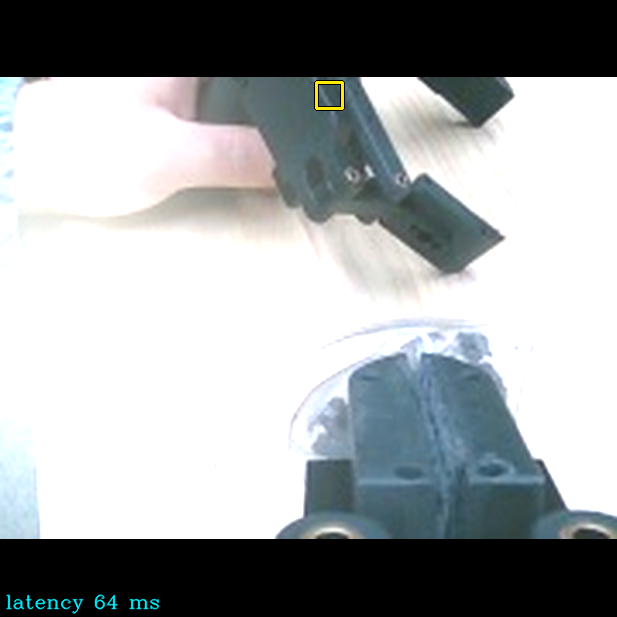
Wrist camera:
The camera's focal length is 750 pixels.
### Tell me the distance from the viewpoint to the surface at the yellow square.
0.238 m

